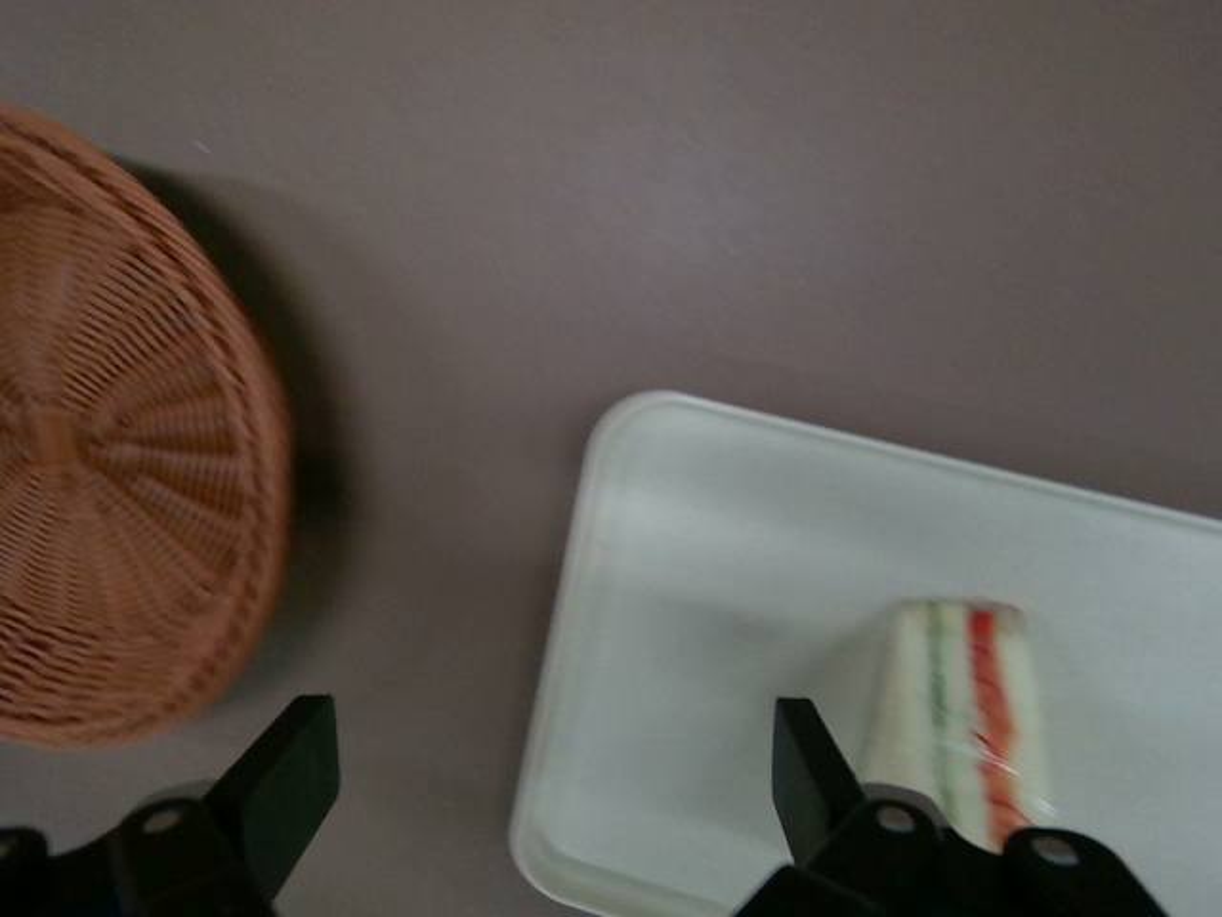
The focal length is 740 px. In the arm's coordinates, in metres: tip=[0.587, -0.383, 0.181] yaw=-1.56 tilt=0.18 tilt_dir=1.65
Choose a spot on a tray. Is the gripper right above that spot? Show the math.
Tray: at (724, 572)
Spot straight below the gripper: (658, 516)
Error right in the image ≈ 0.030 m
Error up in the image ≈ -0.024 m
Image right, in the arm's axes = (cos(yaw), sin(yaw)) = (cos(-1.56), sin(-1.56)) = (0.011, -1.000)
Image up, in the arm's axes = (-sin(yaw), cos(yaw)) = (1.000, 0.011)
Move = error right × image right + error up × image up = 0.030 × (0.011, -1.000) + (-0.024) × (1.000, 0.011) = (-0.024, -0.030) m
New position = tip + move = (0.587, -0.383) + (-0.024, -0.030) = (0.563, -0.413) m
Length of the move = √((-0.024)² + (-0.030)²) = 0.038 m
Lined up (within 0.02 m)? 0.038 ≥ 0.02, so no
